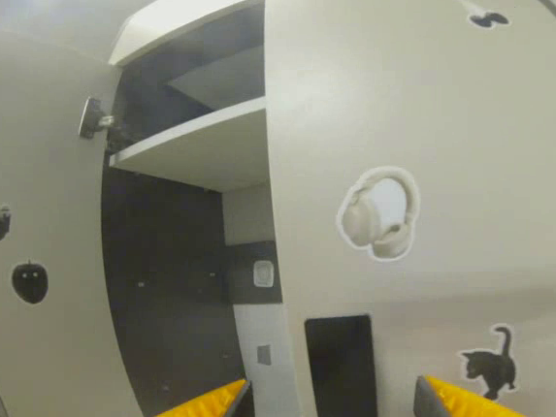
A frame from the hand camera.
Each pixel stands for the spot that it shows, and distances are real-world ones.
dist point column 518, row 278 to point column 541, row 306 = 1.0 inches
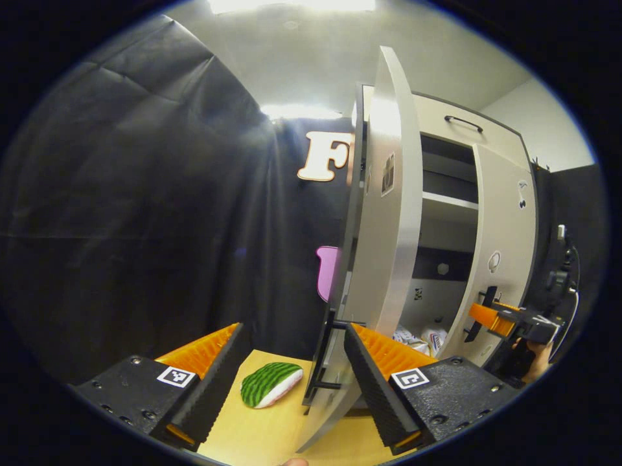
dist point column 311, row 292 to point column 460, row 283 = 23.6 inches
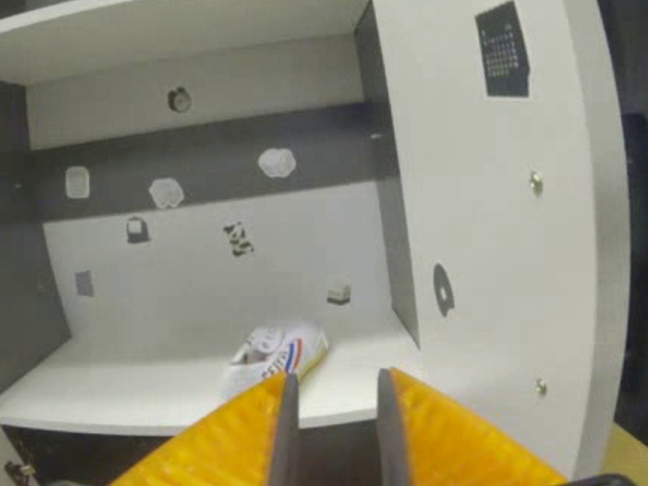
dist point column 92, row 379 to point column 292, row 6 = 22.7 inches
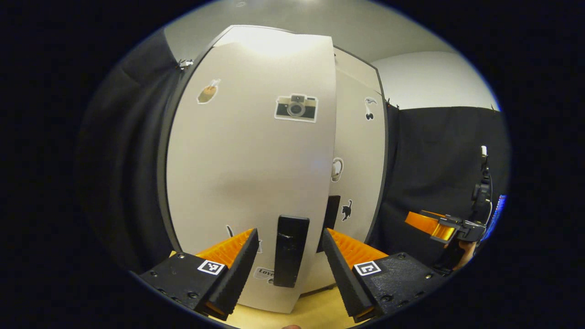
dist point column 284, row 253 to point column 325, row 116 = 8.2 inches
